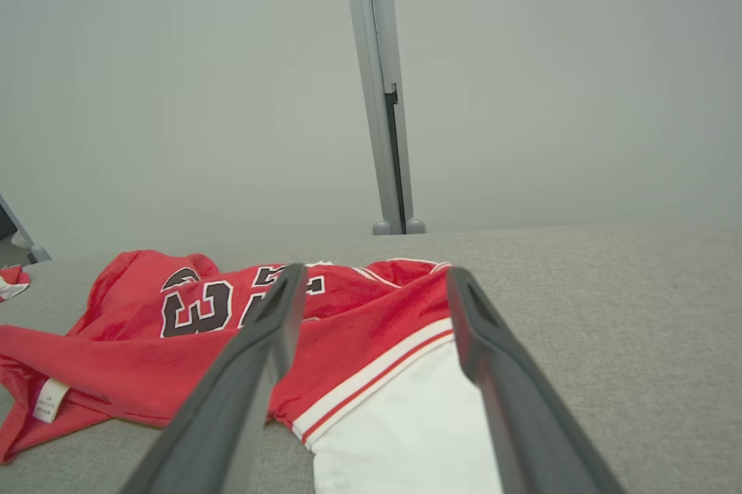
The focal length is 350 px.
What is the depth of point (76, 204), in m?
0.856
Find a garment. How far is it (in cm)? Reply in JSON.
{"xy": [168, 306], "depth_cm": 29.2}
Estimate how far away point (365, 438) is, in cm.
20.2
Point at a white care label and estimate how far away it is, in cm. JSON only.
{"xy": [52, 393], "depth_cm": 25.5}
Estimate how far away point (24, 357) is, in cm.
25.2
